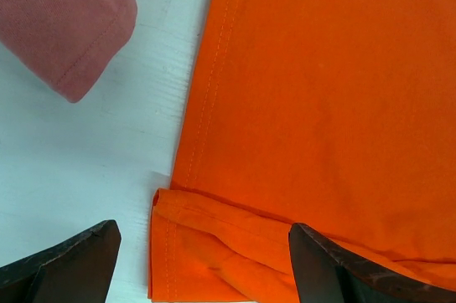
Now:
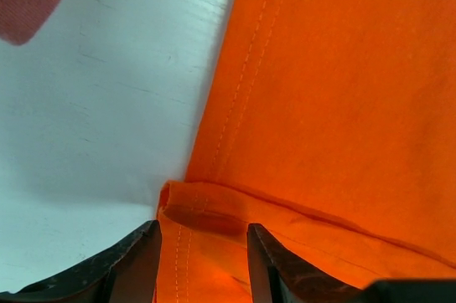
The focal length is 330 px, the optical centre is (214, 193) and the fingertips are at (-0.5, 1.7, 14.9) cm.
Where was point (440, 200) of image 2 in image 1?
[352, 200]
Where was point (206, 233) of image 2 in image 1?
[187, 230]
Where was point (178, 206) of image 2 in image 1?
[165, 209]
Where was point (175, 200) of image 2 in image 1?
[163, 204]
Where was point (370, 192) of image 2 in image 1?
[300, 196]
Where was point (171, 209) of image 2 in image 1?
[160, 211]
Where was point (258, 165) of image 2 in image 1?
[219, 178]
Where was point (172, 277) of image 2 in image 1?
[163, 267]
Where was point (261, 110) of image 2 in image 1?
[216, 140]
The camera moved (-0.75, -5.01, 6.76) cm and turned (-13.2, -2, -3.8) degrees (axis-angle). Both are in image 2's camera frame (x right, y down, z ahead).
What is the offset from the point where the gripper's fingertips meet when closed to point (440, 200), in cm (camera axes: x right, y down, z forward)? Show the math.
In image 1: (352, 200)
Lens distortion: small
Corrected for the turn = (352, 200) rotated by (13.2, 2, 3.8) degrees = (370, 132)
Disparity in x = 370 - 440 = -70 px
Pixels from centre = 370 - 214 = 156 px
Depth = (focal length * move right - pixels from centre * move ahead) / disparity = (330 * (-0.75) - 156 * 6.76) / (-70) = (-247.5 - 1054.56) / (-70) = -1302.06 / (-70) = 18.6 cm
Right of the camera: about 12.9 cm
Down from the camera: about 0.4 cm
Offset = (right, down, depth) - fingertips = (12.9, 0.4, 18.6) - (-0.5, 1.7, 14.9) = (13.4, -1.3, 3.7) cm
Would closing now pinch that exact spot? no
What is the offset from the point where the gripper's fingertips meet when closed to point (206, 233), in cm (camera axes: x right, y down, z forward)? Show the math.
In image 1: (187, 230)
Lens distortion: small
Corrected for the turn = (187, 230) rotated by (13.2, 2, 3.8) degrees = (199, 152)
Disparity in y = 152 - 233 = -81 px
Pixels from centre = 152 - 193 = -41 px
Depth = (focal length * move down - pixels from centre * move ahead) / disparity = (330 * (-5.01) - (-41) * 6.76) / (-81) = (-1653.3 - (-277.16)) / (-81) = -1376.14 / (-81) = 17.0 cm
Right of the camera = (x - centre x) * depth / focal length = (206 - 214) * 17.0 / 330 = -0.4 cm
Down from the camera = (y - centre y) * depth / focal length = (233 - 193) * 17.0 / 330 = 2.1 cm
Offset = (right, down, depth) - fingertips = (-0.4, 2.1, 17.0) - (-0.5, 1.7, 14.9) = (0.1, 0.4, 2.1) cm
Would closing now pinch that exact spot? maybe
